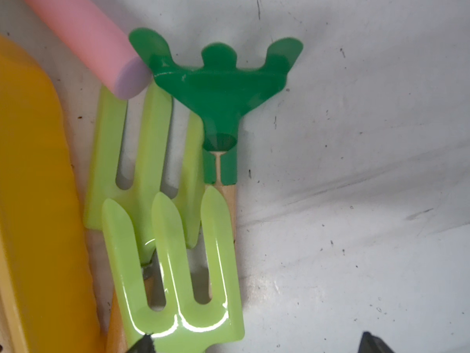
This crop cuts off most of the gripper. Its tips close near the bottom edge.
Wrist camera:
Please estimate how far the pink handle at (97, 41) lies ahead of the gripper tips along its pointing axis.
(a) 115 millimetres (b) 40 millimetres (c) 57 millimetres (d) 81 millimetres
(d)
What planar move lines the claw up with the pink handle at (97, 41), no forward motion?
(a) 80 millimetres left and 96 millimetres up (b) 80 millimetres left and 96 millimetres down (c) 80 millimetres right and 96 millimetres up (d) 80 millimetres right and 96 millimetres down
(a)
